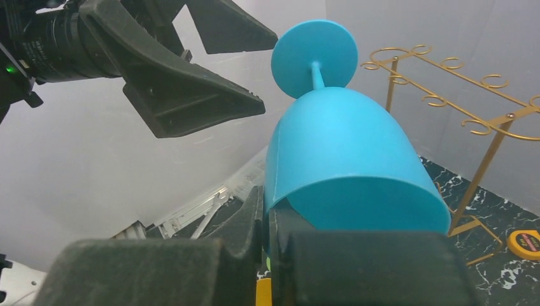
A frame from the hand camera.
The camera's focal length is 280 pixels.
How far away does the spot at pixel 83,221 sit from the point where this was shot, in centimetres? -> It's roughly 68.4 cm from the lens.
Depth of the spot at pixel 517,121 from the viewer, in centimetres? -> 53.8 cm from the camera.
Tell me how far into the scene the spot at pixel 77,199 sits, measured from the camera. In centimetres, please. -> That's 64.7 cm.
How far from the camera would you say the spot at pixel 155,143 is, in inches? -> About 27.2 in from the camera.
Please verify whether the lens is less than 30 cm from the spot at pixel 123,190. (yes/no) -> No.
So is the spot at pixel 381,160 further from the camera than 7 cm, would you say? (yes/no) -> Yes.
